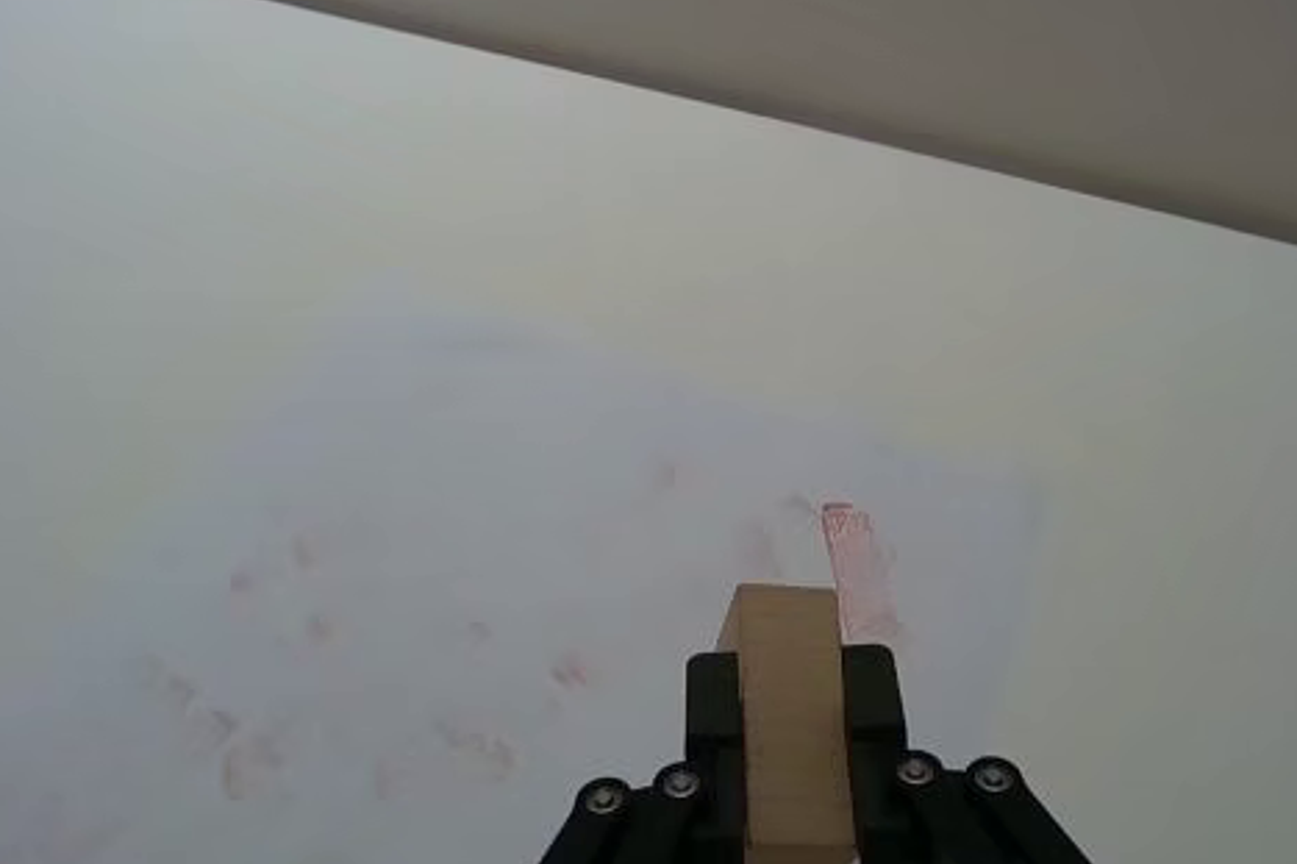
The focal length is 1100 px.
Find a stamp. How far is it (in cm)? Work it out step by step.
Position in the image: (784, 732)
Opposite edges: (744, 745), (846, 738)
Apparent span = √((846 − 744)² + (745 − 738)²) = 102 px
Real span ≈ 1.7 cm
Depth = focal length × real span / apparent span = 1100 × 1.7 / 102 = 18.3 cm
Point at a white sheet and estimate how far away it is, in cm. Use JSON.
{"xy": [512, 543], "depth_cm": 30.6}
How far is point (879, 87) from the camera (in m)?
0.408
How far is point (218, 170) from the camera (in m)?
0.399
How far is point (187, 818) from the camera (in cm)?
25.6
